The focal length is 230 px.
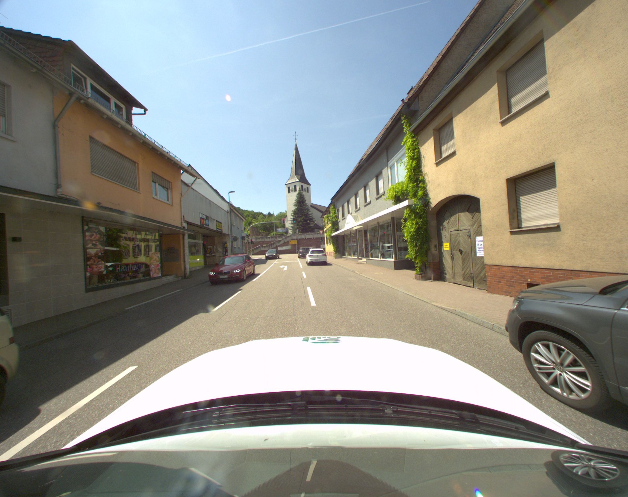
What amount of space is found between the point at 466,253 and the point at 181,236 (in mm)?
14942

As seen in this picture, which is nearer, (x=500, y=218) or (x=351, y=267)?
(x=500, y=218)

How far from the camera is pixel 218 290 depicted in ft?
32.8

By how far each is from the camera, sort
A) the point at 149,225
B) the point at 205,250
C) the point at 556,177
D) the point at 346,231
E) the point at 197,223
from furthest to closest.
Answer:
the point at 205,250 → the point at 346,231 → the point at 197,223 → the point at 149,225 → the point at 556,177

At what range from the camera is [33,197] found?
17.0 ft

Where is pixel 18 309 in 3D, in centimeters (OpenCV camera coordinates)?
(-352, 72, 275)

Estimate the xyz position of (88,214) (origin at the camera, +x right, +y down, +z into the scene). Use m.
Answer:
(-7.13, -0.99, 7.29)

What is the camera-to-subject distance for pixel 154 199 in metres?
11.8

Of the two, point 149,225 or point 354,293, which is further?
point 149,225

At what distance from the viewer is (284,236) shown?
66.3 metres

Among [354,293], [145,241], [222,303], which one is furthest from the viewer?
[145,241]

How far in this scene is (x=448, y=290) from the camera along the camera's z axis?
7.31 metres

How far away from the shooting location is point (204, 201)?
1884 cm

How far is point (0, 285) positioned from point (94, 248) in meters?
6.66

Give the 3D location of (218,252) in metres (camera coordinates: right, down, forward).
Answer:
(-11.20, 0.64, 26.24)

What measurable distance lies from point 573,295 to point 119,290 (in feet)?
39.7

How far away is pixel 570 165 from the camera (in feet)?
14.5

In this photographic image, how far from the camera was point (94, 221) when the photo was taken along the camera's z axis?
8637 millimetres

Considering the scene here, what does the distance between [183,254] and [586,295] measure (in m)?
16.4

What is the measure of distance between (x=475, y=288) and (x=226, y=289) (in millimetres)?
9345

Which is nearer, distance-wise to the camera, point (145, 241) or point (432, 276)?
point (432, 276)

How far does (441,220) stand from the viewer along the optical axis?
8.95m

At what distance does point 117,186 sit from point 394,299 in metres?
11.1
